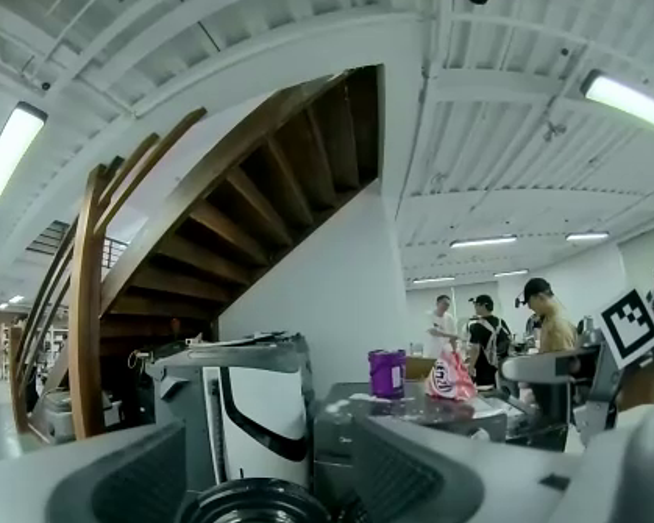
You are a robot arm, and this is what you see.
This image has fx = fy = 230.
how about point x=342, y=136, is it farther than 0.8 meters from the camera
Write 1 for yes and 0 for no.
1
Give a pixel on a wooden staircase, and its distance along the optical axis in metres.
x=222, y=217, 1.39 meters
